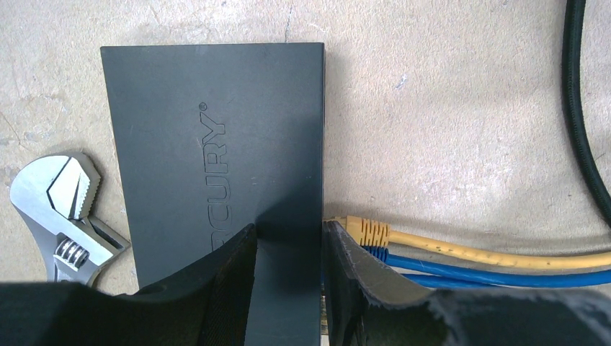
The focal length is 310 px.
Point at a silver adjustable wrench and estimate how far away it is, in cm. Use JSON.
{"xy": [54, 187], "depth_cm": 16.8}
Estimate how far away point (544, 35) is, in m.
0.14
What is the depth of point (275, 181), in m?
0.14
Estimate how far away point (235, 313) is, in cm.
9.7
